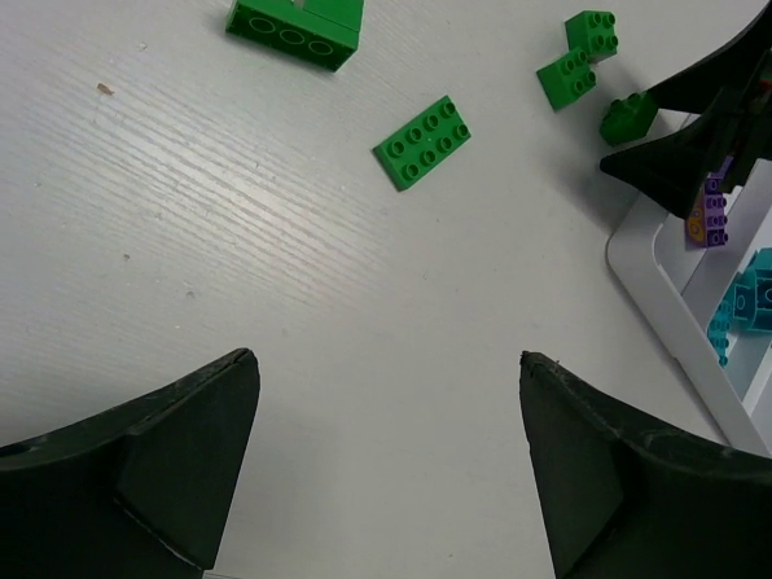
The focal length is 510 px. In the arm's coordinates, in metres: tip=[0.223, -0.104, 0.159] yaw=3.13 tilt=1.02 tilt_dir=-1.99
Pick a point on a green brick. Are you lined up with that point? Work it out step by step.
Green brick: at (591, 29)
Where the gripper would land if lowered vertically: (247, 339)
Offset right in the picture: about 0.242 m
Offset up in the picture: about 0.229 m
Picture right, in the arm's axes = (cos(yaw), sin(yaw)) = (cos(3.13), sin(3.13)) = (-1.000, 0.012)
Picture up, in the arm's axes = (-sin(yaw), cos(yaw)) = (-0.012, -1.000)
Move = offset right * picture right + offset up * picture up = 0.242 * (-1.000, 0.012) + 0.229 * (-0.012, -1.000) = (-0.245, -0.226) m
Goal = tip + move = (0.223, -0.104) + (-0.245, -0.226) = (-0.022, -0.330) m
Length of the move = sqrt((-0.245)^2 + (-0.226)^2) = 0.333 m
Lined up (within 0.02 m)? 0.333 >= 0.02, so no
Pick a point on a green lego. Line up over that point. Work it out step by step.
Green lego: at (435, 132)
Where the gripper would land if lowered vertically: (247, 339)
Offset right in the picture: about 0.112 m
Offset up in the picture: about 0.129 m
Picture right, in the arm's axes = (cos(yaw), sin(yaw)) = (cos(3.13), sin(3.13)) = (-1.000, 0.012)
Picture up, in the arm's axes = (-sin(yaw), cos(yaw)) = (-0.012, -1.000)
Move = offset right * picture right + offset up * picture up = 0.112 * (-1.000, 0.012) + 0.129 * (-0.012, -1.000) = (-0.114, -0.128) m
Goal = tip + move = (0.223, -0.104) + (-0.114, -0.128) = (0.109, -0.232) m
Length of the move = sqrt((-0.114)^2 + (-0.128)^2) = 0.171 m
Already lined up (within 0.02 m)? 0.171 >= 0.02, so no
